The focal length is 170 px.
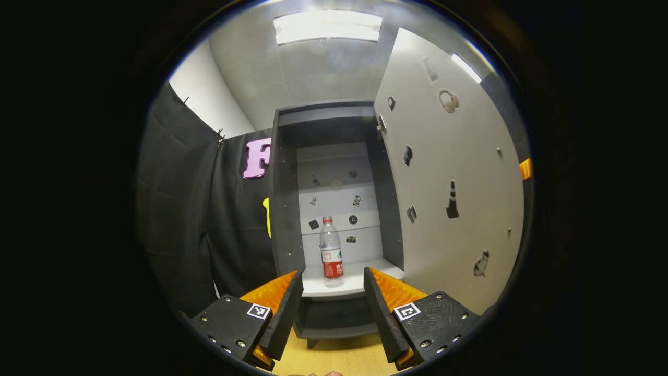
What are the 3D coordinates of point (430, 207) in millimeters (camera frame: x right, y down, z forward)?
(186, 37, 280)

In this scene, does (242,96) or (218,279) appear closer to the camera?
(218,279)

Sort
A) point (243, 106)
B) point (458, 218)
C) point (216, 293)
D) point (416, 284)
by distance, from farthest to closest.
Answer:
point (243, 106) → point (216, 293) → point (416, 284) → point (458, 218)

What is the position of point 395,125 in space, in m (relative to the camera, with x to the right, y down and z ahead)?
(0.162, -0.193, 0.381)

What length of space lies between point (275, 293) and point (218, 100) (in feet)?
9.33

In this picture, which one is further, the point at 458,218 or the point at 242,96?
the point at 242,96

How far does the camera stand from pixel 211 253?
2.761 ft

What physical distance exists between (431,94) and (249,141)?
1.31 m

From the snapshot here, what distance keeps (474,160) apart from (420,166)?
149 mm

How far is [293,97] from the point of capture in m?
2.27

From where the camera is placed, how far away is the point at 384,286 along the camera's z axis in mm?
113

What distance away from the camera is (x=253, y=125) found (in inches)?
113.82

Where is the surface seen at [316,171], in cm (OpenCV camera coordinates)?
(-7.8, -10.0, 75.3)

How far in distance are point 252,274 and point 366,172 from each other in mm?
937

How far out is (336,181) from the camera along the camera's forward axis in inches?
29.24

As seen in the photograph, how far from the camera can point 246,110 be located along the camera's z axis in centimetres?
241.1

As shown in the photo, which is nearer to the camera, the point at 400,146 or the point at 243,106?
the point at 400,146

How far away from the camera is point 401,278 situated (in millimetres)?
378

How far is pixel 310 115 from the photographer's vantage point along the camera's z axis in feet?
1.71

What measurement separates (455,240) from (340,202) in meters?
0.55

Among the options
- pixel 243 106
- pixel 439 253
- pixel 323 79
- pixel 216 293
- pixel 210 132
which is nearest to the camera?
pixel 439 253

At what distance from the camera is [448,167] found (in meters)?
0.22

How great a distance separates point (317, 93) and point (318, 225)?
8.051ft
